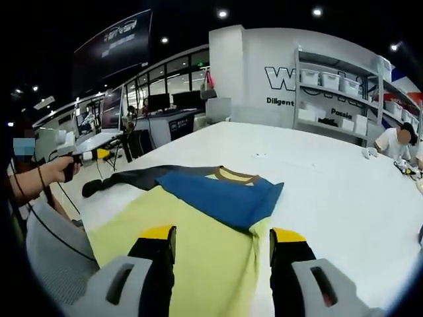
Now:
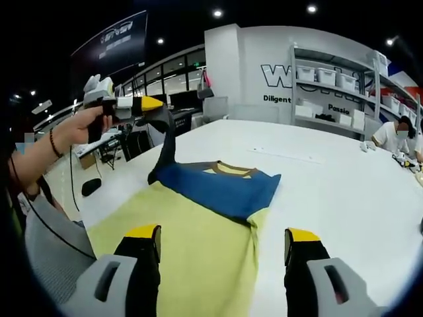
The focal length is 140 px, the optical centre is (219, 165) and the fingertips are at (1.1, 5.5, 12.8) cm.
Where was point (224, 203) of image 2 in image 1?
[226, 212]
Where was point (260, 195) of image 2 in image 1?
[262, 204]
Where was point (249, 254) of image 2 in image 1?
[250, 264]
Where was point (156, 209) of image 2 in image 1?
[158, 215]
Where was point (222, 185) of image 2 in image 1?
[224, 192]
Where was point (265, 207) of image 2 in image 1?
[267, 216]
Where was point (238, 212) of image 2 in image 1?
[240, 221]
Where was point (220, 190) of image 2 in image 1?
[222, 197]
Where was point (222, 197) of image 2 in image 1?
[224, 205]
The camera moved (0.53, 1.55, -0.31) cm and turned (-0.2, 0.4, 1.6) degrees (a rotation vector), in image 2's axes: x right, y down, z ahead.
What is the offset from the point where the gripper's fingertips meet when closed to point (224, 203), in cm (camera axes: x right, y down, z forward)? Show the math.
Match in image 1: (226, 212)
Lens distortion: small
Without the rotation = (226, 212) rotated by (0.2, -0.4, -1.6) degrees = (226, 211)
Shift in y = 211 - 203 = 8 px, too small to triangulate
Depth ≈ 28.4 cm
Right of the camera ≈ 1.0 cm
Down from the camera ≈ 8.0 cm
From the fingertips = (right, down, depth) - fingertips = (1.0, 8.0, 28.4) - (1.1, 5.5, 12.8) = (-0.1, 2.5, 15.6) cm
Between the fingers? no
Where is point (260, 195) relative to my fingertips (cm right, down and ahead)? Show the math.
Match in image 1: (262, 204)
Lens distortion: small
Without the rotation = (262, 204) rotated by (0.2, -0.4, -1.6) degrees = (262, 202)
Shift in y = 202 - 195 = 7 px, too small to triangulate
Depth ≈ 28.1 cm
Right of the camera ≈ 8.6 cm
Down from the camera ≈ 6.4 cm
From the fingertips = (right, down, depth) - fingertips = (8.6, 6.4, 28.1) - (1.1, 5.5, 12.8) = (7.5, 0.9, 15.3) cm
Between the fingers? no
